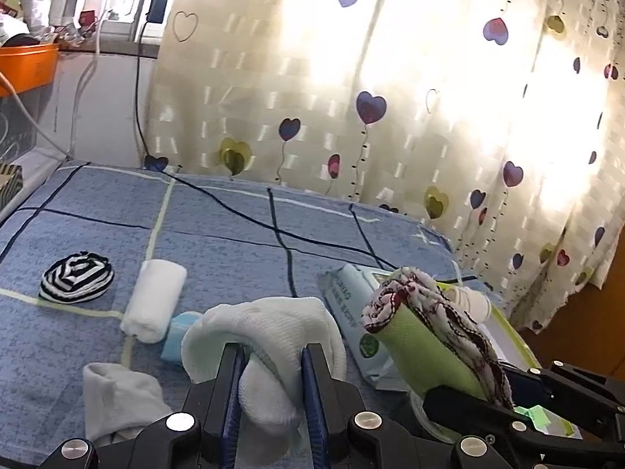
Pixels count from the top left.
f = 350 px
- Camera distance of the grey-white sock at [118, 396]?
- 18.7 centimeters
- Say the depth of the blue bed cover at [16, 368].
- 21.0 centimeters
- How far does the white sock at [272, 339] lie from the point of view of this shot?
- 11.2 centimeters
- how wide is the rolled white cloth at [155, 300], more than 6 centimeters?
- no
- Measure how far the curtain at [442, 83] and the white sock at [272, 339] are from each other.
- 67.6 centimeters
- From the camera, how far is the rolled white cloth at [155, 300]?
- 30.1 centimeters
